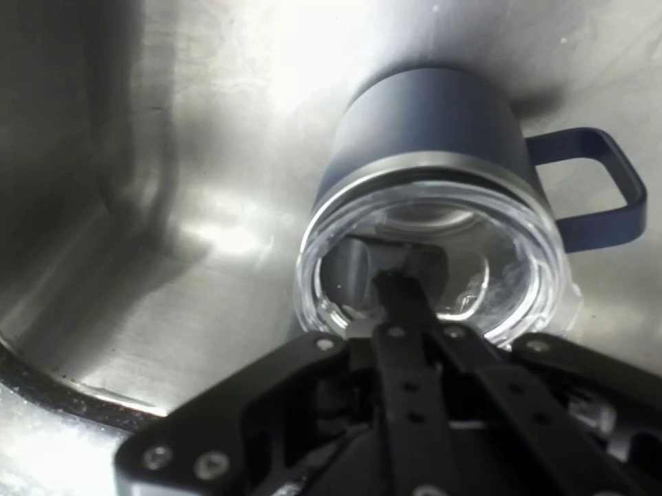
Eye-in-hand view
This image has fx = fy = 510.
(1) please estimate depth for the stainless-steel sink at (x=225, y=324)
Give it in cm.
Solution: Roughly 26.2 centimetres
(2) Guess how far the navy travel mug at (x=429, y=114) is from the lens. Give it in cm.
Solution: Roughly 18.7 centimetres
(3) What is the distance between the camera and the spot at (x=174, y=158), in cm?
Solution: Roughly 26.7 centimetres
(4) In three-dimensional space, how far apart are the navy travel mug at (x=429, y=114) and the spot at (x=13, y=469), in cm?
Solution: Roughly 25.2 centimetres
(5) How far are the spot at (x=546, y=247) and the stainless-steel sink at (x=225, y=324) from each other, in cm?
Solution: Roughly 16.4 centimetres
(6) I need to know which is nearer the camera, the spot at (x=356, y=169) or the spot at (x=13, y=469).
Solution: The spot at (x=356, y=169)
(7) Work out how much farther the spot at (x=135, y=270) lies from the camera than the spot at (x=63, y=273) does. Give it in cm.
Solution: Roughly 3.6 centimetres
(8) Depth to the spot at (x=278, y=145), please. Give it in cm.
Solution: Roughly 26.5 centimetres
